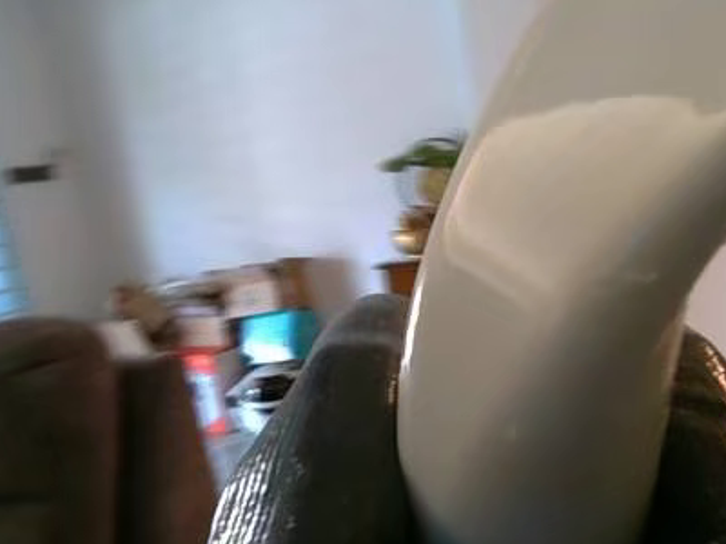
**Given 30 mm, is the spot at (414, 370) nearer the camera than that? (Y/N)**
N

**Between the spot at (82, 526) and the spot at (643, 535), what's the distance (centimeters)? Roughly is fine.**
approx. 99 cm

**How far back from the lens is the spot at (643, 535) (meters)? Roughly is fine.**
approx. 0.06 m

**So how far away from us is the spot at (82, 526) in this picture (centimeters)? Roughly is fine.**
approx. 92 cm

